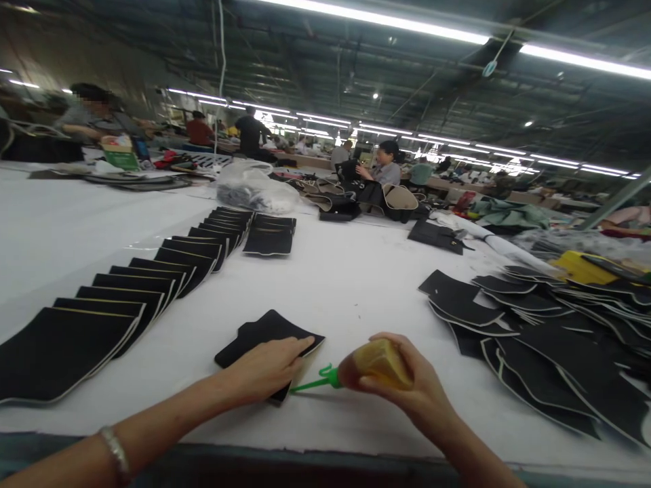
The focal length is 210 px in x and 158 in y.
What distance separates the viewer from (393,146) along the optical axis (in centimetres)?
183.7

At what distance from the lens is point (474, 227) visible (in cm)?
114.9

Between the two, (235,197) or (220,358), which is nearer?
(220,358)

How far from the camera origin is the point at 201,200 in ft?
3.108

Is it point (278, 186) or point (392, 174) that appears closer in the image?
point (278, 186)

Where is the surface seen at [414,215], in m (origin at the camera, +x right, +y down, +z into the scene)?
(0.505, -0.216, 1.199)

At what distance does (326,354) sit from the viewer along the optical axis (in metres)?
0.329

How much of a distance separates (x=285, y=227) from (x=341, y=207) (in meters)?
0.422

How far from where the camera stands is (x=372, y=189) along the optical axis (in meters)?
1.010

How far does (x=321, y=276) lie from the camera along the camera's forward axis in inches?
20.64

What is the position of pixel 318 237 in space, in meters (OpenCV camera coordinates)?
(-0.023, -0.029, 0.729)

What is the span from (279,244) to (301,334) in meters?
0.340

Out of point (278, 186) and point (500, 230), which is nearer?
point (278, 186)

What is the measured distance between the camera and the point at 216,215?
2.226 feet

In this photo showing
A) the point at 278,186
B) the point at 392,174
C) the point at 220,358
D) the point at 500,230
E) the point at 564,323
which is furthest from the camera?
the point at 392,174

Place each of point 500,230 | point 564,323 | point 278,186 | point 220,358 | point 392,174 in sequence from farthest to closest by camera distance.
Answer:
1. point 392,174
2. point 500,230
3. point 278,186
4. point 564,323
5. point 220,358

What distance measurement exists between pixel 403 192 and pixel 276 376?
3.593ft

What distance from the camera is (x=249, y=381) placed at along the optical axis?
21.7cm

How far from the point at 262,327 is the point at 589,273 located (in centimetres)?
101.8

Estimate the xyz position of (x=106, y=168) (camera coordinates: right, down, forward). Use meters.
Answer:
(-1.103, -0.508, 1.098)

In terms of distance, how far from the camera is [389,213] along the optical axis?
1.096 meters

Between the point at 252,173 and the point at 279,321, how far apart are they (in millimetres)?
749

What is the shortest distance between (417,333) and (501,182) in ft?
20.536
